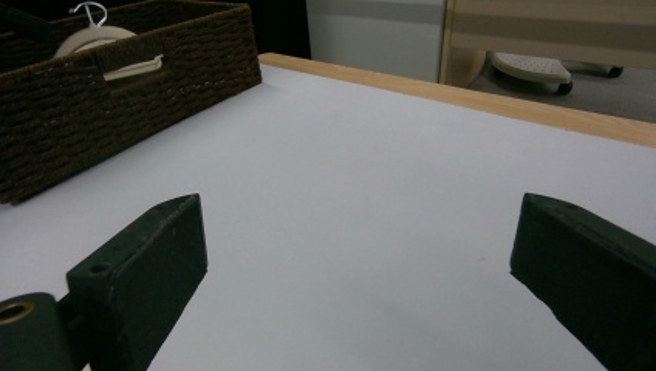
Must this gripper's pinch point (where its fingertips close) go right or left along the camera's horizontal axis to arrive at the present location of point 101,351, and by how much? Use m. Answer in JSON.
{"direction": "left", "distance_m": 0.050}

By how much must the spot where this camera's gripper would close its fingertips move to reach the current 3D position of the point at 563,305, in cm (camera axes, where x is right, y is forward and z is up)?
(4.6, -3.4, -2.2)

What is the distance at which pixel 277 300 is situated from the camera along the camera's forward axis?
0.243m

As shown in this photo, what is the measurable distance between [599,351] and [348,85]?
488 mm

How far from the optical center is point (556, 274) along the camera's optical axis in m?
0.079

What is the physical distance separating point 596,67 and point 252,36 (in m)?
2.074

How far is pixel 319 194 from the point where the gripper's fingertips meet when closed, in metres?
0.218

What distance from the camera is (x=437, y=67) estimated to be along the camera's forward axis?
148.4cm

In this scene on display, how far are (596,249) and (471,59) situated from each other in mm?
1869

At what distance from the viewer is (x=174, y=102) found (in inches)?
18.09

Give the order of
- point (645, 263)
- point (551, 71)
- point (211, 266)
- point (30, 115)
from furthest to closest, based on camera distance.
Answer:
point (551, 71) > point (30, 115) > point (211, 266) > point (645, 263)

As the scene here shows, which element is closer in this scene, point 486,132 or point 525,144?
point 525,144

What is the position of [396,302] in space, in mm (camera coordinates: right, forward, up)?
(48, 233, -81)

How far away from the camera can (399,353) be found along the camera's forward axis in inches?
8.10

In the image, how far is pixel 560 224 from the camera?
77 mm

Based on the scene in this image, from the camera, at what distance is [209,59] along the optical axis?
47.7 centimetres

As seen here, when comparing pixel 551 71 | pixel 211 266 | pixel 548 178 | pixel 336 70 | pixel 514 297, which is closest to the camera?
pixel 514 297

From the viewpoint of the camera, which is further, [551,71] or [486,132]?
[551,71]

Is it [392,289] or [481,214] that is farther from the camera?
[481,214]

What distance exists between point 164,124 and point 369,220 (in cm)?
32.8

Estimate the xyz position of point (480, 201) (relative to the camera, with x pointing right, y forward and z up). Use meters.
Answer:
(0.136, 0.298, -0.015)

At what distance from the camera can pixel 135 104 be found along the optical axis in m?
0.421

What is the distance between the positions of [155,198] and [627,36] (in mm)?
1435

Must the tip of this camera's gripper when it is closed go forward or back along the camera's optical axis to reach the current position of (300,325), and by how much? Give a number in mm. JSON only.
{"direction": "forward", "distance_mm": 114}

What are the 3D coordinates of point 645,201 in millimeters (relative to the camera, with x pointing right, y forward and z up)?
(265, 277, -14)

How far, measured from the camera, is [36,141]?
1.170 feet

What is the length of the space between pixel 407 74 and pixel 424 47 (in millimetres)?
156
